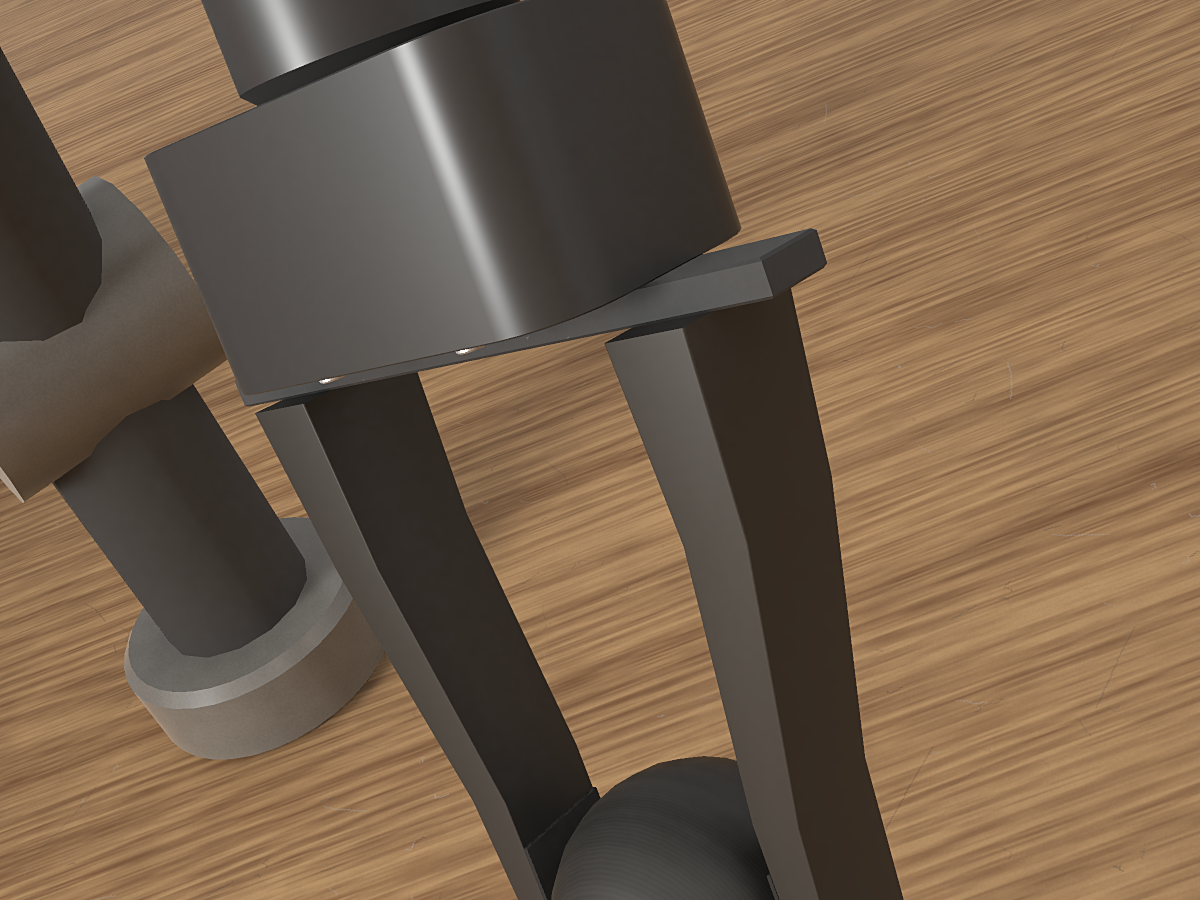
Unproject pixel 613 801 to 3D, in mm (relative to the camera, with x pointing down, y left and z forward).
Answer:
(63, -2, 278)

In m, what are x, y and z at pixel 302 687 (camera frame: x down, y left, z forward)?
(0.081, 0.101, 0.524)

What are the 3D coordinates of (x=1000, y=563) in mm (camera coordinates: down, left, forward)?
(36, -126, 485)

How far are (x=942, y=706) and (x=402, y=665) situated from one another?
0.213 m

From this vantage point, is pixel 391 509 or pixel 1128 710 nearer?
pixel 391 509

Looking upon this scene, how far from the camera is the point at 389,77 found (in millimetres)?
210

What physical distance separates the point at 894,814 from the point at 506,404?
0.940 feet

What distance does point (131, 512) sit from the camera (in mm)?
494

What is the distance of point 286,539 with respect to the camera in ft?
1.784

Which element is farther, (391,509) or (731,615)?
(391,509)

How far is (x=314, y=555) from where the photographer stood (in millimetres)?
558

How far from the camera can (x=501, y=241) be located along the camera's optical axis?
212 millimetres

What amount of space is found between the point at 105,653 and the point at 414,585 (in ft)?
1.230

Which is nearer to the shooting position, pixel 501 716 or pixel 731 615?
pixel 731 615

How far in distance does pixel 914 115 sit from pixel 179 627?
415mm

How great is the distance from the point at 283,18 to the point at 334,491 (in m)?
0.089

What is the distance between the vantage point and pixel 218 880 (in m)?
0.499

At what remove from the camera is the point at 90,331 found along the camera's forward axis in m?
0.456

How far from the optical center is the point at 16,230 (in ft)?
1.393

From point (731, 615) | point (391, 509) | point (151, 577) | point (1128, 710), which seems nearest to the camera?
point (731, 615)

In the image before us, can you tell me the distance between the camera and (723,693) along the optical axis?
240 millimetres

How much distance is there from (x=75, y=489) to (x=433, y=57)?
0.325 meters

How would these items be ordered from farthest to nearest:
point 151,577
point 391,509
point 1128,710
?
1. point 151,577
2. point 1128,710
3. point 391,509
